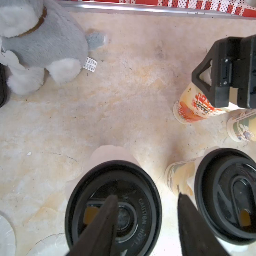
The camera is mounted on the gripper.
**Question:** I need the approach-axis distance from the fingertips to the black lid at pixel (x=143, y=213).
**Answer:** approximately 1.0 inches

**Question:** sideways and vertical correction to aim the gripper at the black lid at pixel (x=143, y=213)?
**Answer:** 0.1 inches left and 1.9 inches down

